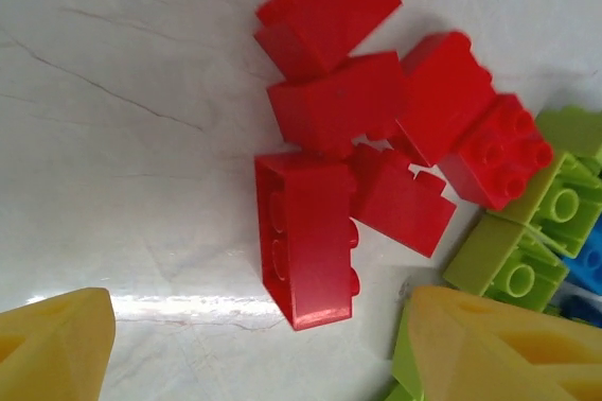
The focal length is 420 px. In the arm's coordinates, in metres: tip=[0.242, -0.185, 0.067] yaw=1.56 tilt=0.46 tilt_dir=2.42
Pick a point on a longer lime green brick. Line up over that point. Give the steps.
Longer lime green brick: pixel (501, 264)
Going straight down, the gripper lands at: (211, 239)
Error right in the picture ≈ 0.102 m
Error up in the picture ≈ -0.014 m
Picture right, in the arm's axes = (cos(yaw), sin(yaw)) = (cos(1.56), sin(1.56)) = (0.011, 1.000)
Picture up, in the arm's axes = (-sin(yaw), cos(yaw)) = (-1.000, 0.011)
Move = error right × picture right + error up × picture up = 0.102 × (0.011, 1.000) + (-0.014) × (-1.000, 0.011) = (0.015, 0.102) m
Target = tip + move = (0.242, -0.185) + (0.015, 0.102) = (0.257, -0.083) m
Distance to move = √(0.015² + 0.102²) = 0.103 m
Lined up before moving (within 0.02 m)? 0.103 ≥ 0.02, so no
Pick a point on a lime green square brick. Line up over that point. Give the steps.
Lime green square brick: pixel (572, 128)
Going straight down, the gripper lands at: (211, 239)
Error right in the picture ≈ 0.138 m
Error up in the picture ≈ 0.035 m
Picture right, in the arm's axes = (cos(yaw), sin(yaw)) = (cos(1.56), sin(1.56)) = (0.011, 1.000)
Picture up, in the arm's axes = (-sin(yaw), cos(yaw)) = (-1.000, 0.011)
Move = error right × picture right + error up × picture up = 0.138 × (0.011, 1.000) + 0.035 × (-1.000, 0.011) = (-0.033, 0.138) m
Target = tip + move = (0.242, -0.185) + (-0.033, 0.138) = (0.209, -0.047) m
Distance to move = √((-0.033)² + 0.138²) = 0.142 m
Lined up before moving (within 0.02 m)? 0.142 ≥ 0.02, so no
